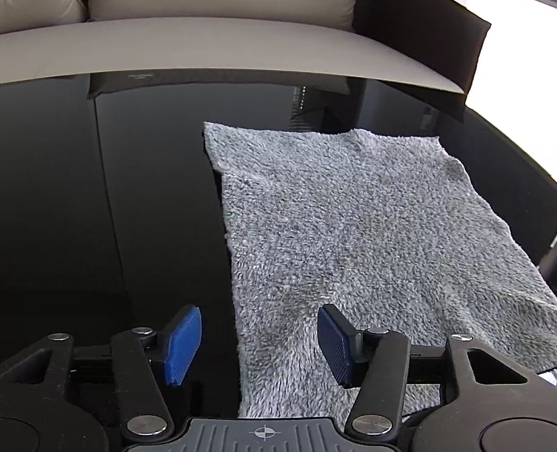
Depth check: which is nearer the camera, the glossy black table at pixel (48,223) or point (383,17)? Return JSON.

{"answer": "glossy black table at pixel (48,223)"}

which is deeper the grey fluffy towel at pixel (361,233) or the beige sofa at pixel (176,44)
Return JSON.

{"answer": "beige sofa"}

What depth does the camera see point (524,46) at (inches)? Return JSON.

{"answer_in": 46.4}

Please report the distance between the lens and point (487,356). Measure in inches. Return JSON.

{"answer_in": 3.4}

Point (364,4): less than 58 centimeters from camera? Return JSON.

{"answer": false}

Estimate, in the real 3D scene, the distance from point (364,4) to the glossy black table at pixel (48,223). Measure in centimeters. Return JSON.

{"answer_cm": 138.5}

